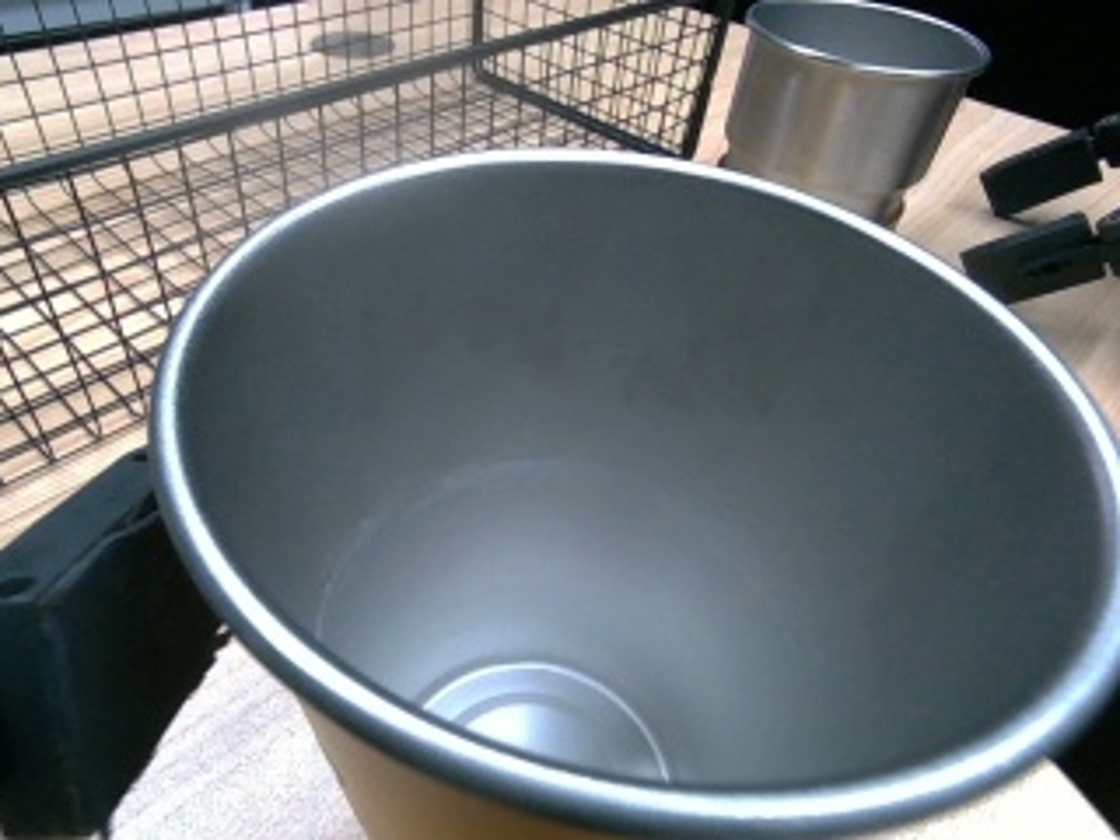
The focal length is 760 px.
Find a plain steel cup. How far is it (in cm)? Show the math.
Position in the image: (859, 71)
Endpoints: (742, 60), (943, 134)
Size in pixels = sqrt((943 - 742)^2 + (134 - 60)^2) = 214 px
True size: about 6.8 cm
Depth = focal length * true size / size in pixels = 760 * 6.8 / 214 = 24.1 cm
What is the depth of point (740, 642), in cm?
11.2
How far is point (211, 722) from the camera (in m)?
0.16
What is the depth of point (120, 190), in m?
0.31
